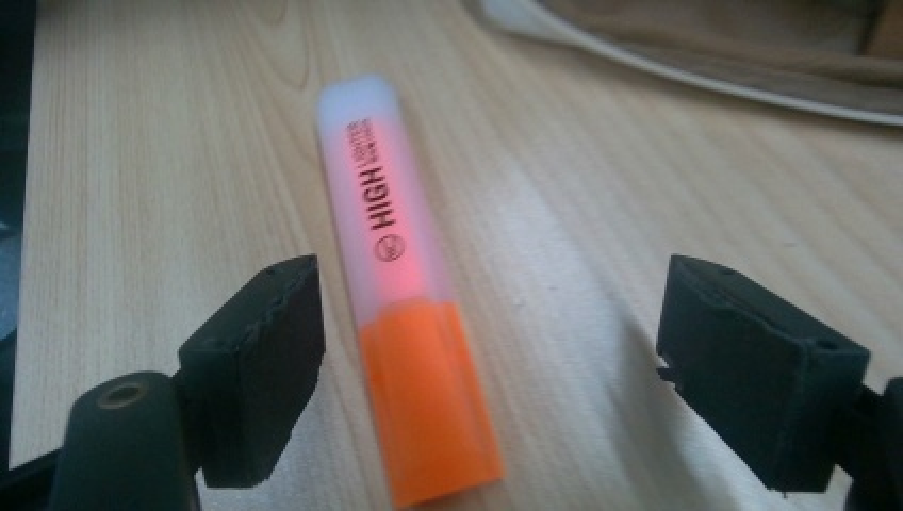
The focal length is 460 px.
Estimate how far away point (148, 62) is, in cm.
17.9
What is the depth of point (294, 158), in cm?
14.8
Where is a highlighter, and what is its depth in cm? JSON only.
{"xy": [433, 426], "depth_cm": 10.2}
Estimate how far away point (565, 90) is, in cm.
14.7
